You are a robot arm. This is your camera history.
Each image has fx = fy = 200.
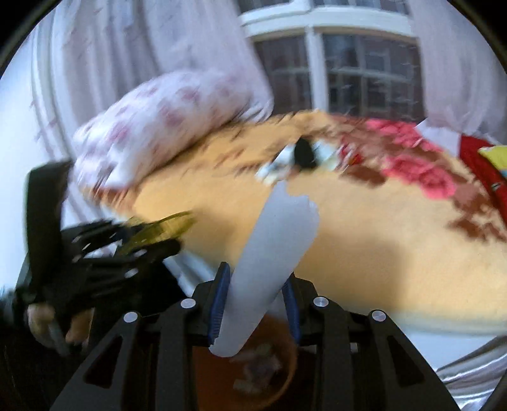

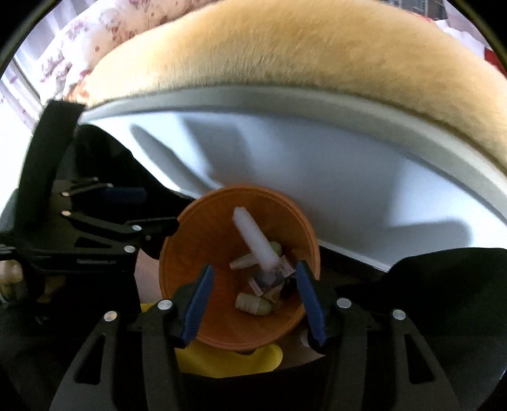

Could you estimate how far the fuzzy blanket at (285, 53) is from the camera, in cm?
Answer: 7.0 cm
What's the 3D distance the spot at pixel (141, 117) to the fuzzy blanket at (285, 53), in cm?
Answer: 27.0 cm
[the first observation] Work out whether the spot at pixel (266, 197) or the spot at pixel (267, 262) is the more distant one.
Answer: the spot at pixel (266, 197)
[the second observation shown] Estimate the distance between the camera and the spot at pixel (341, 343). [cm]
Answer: 5.3 cm
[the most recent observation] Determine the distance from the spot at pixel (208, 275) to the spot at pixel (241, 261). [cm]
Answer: 39.4 cm
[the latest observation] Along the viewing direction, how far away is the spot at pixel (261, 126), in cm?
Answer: 17.2 cm
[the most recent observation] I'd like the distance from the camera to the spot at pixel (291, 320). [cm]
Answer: 20.9 cm
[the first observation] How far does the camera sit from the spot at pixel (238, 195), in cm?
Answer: 30.7 cm
